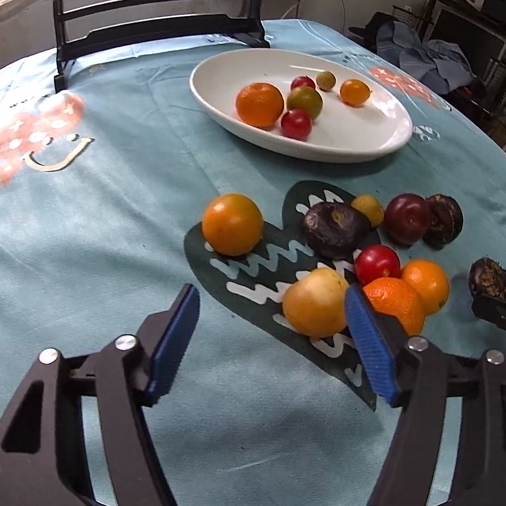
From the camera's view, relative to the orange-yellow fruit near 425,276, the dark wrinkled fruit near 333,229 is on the left.
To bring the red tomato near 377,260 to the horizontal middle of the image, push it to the left.
